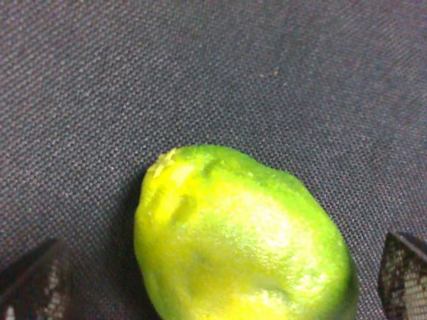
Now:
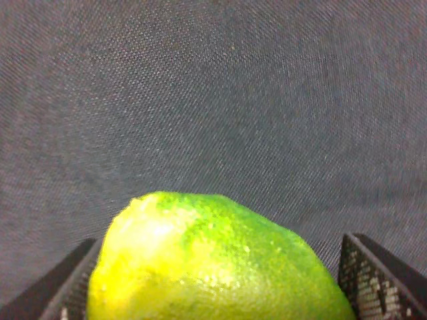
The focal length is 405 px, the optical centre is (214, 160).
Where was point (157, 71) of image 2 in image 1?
[160, 57]
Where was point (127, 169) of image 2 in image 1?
[53, 178]
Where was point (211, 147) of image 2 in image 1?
hidden
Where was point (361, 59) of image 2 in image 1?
[418, 154]
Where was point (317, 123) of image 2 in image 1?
[337, 213]
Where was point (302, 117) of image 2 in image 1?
[322, 198]
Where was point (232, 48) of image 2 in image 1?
[275, 71]
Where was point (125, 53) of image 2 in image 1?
[125, 9]
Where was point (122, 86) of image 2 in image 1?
[99, 55]
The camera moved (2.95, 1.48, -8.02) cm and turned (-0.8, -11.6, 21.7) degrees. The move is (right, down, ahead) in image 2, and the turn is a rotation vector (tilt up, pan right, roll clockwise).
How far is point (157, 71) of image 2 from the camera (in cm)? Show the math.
Match in image 1: (160, 57)
Lens distortion: small
With the camera's turn undone = (160, 57) rotated by (0.8, 11.6, -21.7) degrees = (205, 64)
Parallax in x = 205 - 157 = 48 px
Pixels from centre = 205 - 214 = -9 px
Depth = (focal length · move right - pixels from centre · move ahead) / parallax = (405 · 2.95 - (-9) · (-8.02)) / 48 = (1194.75 - 72.18) / 48 = 1122.57 / 48 = 23.4 cm
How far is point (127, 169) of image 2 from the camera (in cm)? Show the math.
Match in image 1: (53, 178)
Lens distortion: small
With the camera's turn undone = (53, 178) rotated by (0.8, 11.6, -21.7) degrees = (156, 212)
Parallax in y = 212 - 169 = 43 px
Pixels from centre = 212 - 160 = 52 px
Depth = (focal length · move down - pixels from centre · move ahead) / parallax = (405 · 1.48 - 52 · (-8.02)) / 43 = (599.4 - (-417.04)) / 43 = 1016.44 / 43 = 23.6 cm
